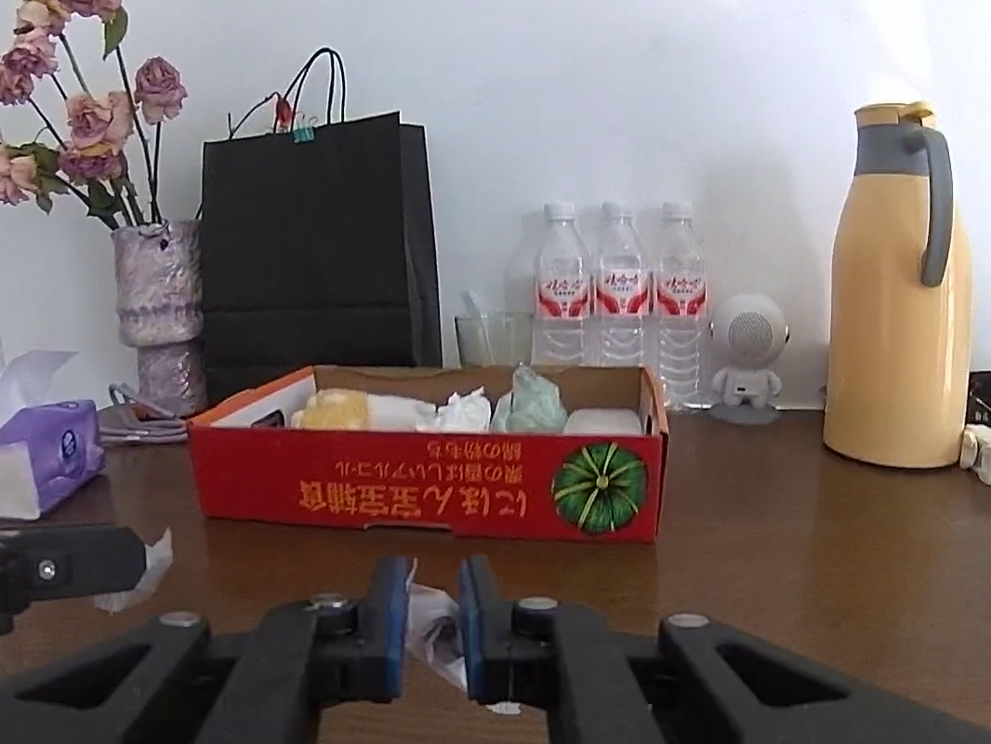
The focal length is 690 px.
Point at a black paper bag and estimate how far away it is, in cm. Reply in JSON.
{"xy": [318, 233], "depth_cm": 71.2}
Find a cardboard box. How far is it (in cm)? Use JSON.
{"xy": [483, 485], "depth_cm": 43.2}
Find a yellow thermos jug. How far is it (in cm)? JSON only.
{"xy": [902, 255], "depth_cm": 46.3}
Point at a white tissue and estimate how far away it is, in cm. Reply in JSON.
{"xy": [23, 385], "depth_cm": 53.5}
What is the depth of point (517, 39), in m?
0.708
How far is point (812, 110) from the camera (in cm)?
64.0
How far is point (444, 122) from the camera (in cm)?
75.4
